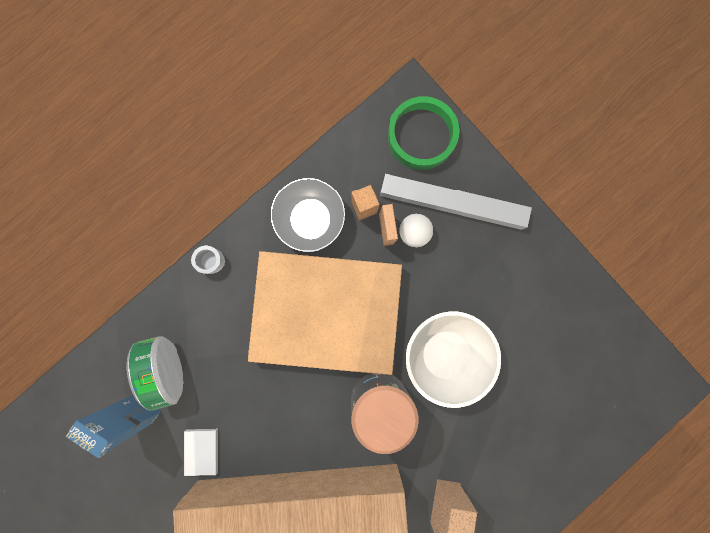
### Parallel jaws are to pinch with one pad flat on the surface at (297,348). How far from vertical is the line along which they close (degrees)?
0°

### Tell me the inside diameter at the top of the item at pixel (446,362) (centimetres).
11 centimeters

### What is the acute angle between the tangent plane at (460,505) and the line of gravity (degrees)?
1°

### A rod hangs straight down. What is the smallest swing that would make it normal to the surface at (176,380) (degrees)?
90°

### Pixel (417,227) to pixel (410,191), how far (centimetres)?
5 centimeters

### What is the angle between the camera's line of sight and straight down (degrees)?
3°

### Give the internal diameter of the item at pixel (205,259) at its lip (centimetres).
3 centimeters

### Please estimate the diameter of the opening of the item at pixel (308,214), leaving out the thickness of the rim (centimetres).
9 centimeters

